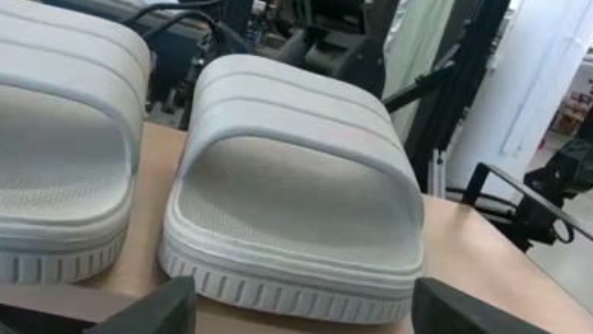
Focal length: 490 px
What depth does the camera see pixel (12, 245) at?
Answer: 4.4 in
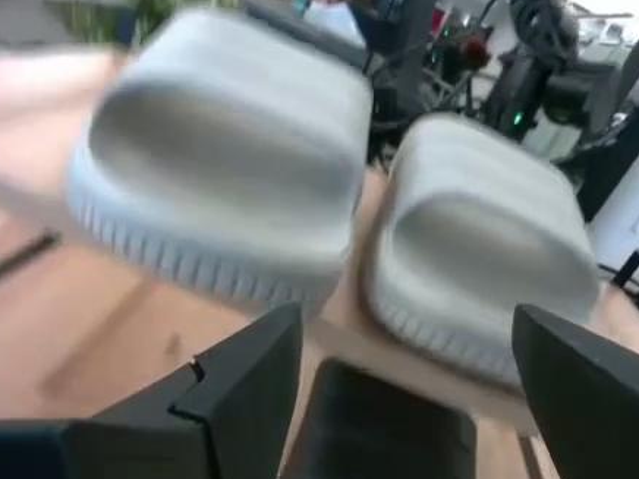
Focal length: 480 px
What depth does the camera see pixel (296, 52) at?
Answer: 9.0 in
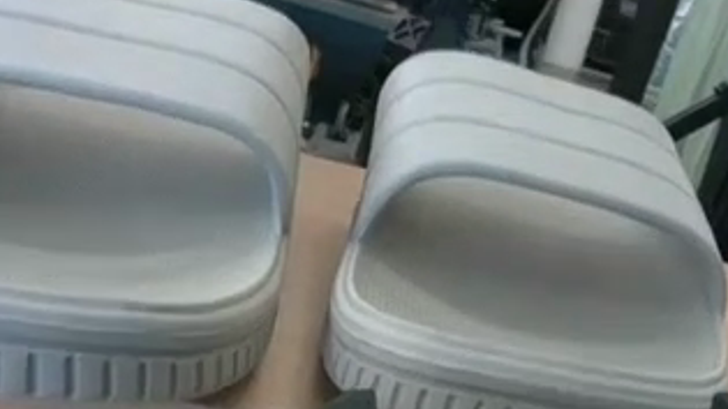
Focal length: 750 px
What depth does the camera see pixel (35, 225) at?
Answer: 6.5 in
